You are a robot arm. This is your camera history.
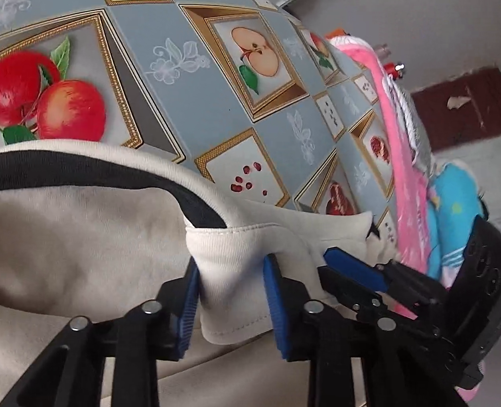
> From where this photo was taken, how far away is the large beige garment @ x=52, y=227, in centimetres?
7.5 cm
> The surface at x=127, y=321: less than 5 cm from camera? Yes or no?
no
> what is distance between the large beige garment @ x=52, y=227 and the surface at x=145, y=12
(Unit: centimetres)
16.9 cm
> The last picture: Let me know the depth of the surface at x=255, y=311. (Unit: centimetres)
11.8 cm
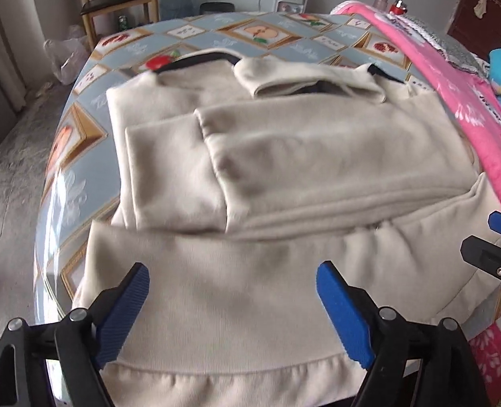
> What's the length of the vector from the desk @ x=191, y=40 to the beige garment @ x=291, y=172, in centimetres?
32.9 cm
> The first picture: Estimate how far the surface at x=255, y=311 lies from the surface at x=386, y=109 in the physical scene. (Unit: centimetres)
56.1 cm
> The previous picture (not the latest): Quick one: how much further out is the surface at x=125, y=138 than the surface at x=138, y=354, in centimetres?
6.5 cm
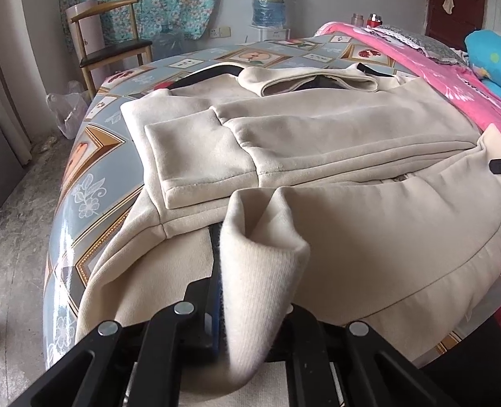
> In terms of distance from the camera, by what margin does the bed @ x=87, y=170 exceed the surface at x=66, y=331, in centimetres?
10.1 cm
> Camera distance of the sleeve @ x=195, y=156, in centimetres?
17.6 cm
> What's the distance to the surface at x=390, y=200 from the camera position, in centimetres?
15.4 cm
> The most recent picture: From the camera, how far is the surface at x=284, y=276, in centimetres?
7.4 cm
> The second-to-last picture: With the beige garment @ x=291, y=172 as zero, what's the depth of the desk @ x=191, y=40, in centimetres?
15.6 cm
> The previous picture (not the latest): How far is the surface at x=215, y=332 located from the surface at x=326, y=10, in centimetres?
228.7 cm
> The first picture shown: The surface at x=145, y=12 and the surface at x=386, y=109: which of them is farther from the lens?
the surface at x=386, y=109
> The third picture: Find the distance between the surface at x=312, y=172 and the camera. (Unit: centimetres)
16.3 cm
